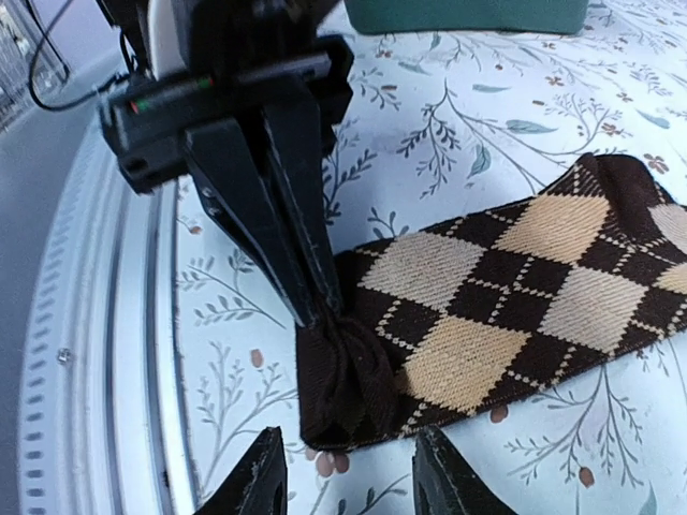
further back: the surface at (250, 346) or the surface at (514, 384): surface at (250, 346)
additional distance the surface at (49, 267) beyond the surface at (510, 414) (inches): 3.6
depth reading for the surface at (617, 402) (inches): 4.0
